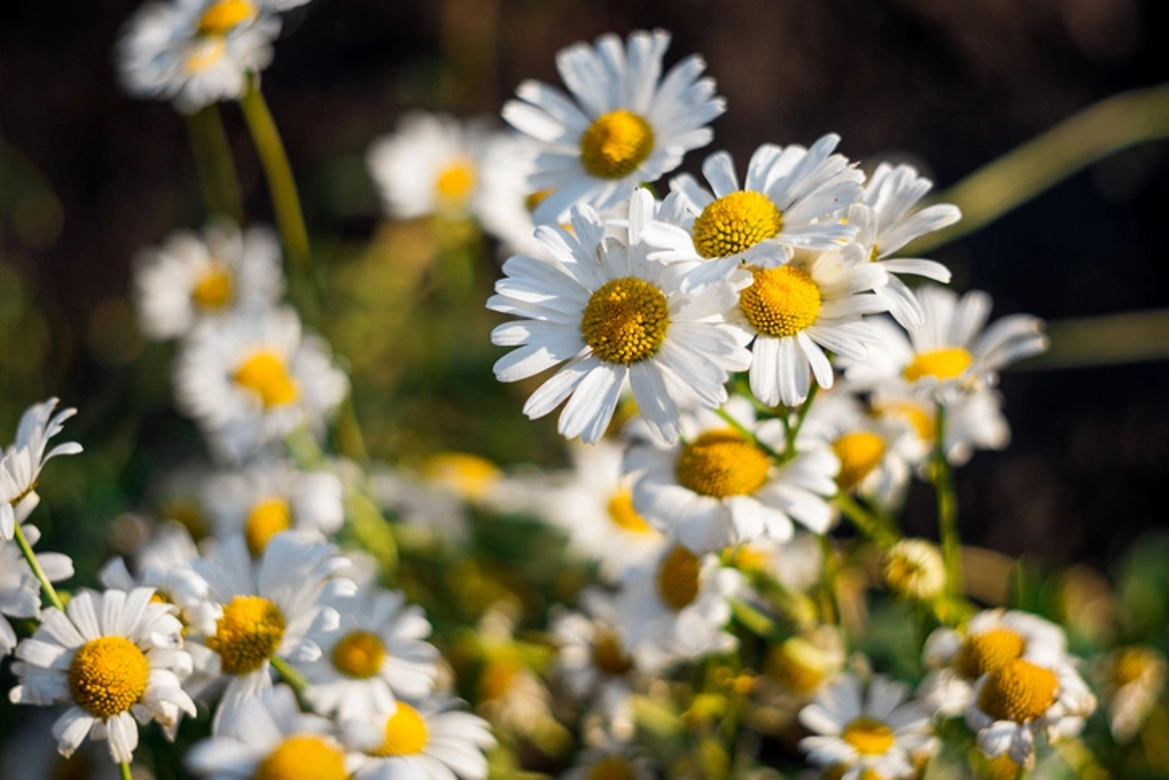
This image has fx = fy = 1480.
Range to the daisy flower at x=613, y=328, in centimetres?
I'd say 23.7 cm.
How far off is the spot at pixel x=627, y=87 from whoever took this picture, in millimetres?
Roughly 274 mm.
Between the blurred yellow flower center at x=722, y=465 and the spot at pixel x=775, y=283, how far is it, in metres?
Roughly 0.036 m.
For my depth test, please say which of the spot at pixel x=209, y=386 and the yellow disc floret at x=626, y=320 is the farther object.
The spot at pixel x=209, y=386 is deeper.
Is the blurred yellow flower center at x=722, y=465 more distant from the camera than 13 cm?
yes
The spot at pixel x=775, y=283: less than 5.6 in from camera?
no
